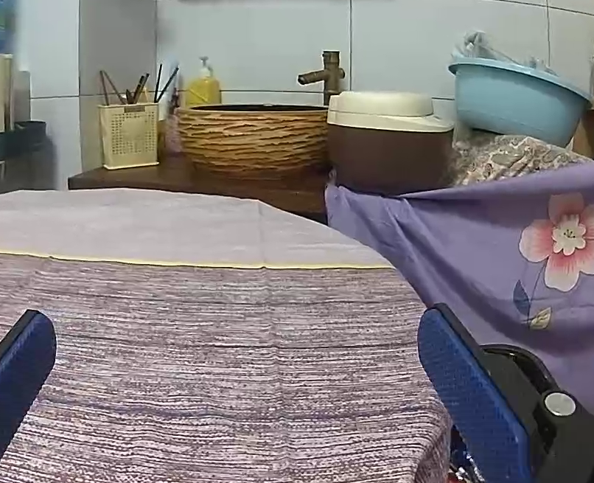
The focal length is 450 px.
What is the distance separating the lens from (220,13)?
1186 mm

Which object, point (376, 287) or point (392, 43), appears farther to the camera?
point (392, 43)

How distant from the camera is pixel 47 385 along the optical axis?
270 mm

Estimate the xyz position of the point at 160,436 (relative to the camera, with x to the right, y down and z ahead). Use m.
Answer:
(-0.078, 0.120, 0.247)

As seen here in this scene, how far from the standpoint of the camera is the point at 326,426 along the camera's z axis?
0.270 m

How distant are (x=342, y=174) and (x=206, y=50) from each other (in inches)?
26.48

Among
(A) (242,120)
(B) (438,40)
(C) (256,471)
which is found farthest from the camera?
(B) (438,40)

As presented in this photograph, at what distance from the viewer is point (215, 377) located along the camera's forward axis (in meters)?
0.312

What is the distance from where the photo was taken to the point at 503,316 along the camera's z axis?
2.306 ft

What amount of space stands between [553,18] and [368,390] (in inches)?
49.23

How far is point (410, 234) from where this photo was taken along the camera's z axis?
2.575 feet

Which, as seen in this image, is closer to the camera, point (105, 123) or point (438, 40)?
point (105, 123)

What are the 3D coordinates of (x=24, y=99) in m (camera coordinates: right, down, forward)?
(-0.660, -0.333, 0.920)

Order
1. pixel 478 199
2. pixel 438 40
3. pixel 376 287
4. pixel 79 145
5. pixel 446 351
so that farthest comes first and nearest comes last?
1. pixel 438 40
2. pixel 79 145
3. pixel 478 199
4. pixel 376 287
5. pixel 446 351

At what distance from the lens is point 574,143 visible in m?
1.158

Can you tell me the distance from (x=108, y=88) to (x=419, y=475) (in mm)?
1065

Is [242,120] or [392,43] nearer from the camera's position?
[242,120]

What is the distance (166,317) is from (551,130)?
822 millimetres

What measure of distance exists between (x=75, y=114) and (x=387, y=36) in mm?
849

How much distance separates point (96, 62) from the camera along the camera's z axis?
95.6 cm

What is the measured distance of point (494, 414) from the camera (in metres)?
0.080

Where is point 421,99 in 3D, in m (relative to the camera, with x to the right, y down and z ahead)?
(0.237, -0.256, 0.795)

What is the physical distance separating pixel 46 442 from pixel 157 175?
2.623ft
